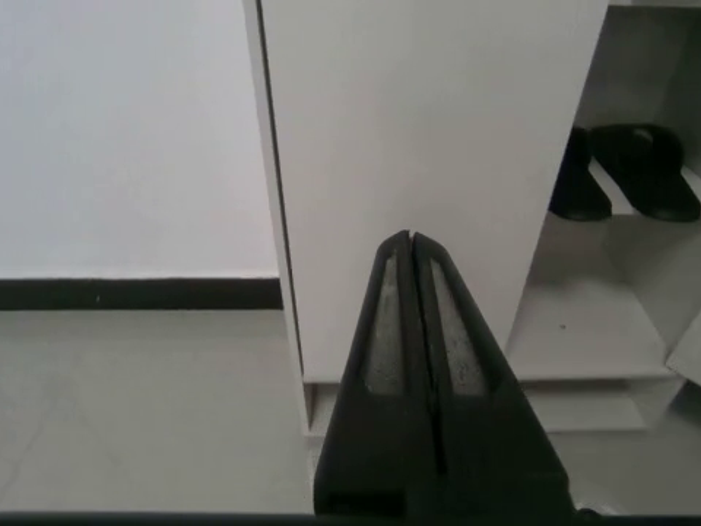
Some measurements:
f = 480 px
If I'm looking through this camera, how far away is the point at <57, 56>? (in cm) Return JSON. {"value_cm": 58.2}
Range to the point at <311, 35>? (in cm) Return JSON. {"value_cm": 31.2}
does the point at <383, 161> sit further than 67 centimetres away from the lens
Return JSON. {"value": false}
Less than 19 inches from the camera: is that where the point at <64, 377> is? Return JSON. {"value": false}
